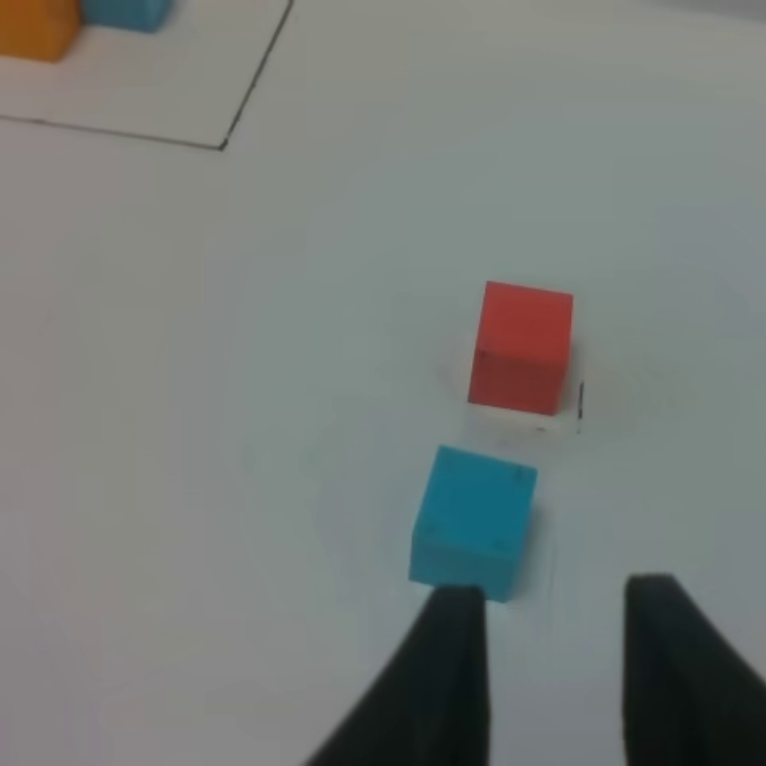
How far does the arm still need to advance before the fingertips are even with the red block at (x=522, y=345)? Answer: Around 28.2 cm to go.
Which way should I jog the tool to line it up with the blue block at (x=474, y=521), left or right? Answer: I'd say left.
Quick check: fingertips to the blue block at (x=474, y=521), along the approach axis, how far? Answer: 21.3 cm more.
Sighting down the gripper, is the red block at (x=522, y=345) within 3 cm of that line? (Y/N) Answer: N
